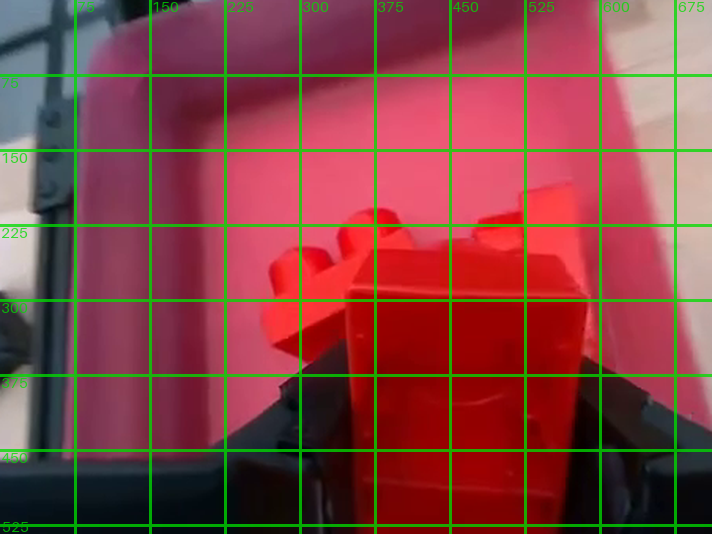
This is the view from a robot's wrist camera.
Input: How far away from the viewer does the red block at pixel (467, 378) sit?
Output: Roughly 6.9 centimeters from the viewpoint.
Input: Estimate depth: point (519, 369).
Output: I'd estimate 6.7 centimeters.
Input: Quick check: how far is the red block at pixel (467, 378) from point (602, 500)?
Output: The distance is about 2.4 centimeters.
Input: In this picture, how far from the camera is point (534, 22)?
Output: Close to 22.1 centimeters.
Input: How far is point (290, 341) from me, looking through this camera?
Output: 19.2 centimeters.
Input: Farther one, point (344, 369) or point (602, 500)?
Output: Point (344, 369), it's more distant.
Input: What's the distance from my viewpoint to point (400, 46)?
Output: Depth: 22.0 centimeters.
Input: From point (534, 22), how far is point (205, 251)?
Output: Estimated: 18.4 centimeters.
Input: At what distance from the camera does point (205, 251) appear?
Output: Depth: 25.1 centimeters.
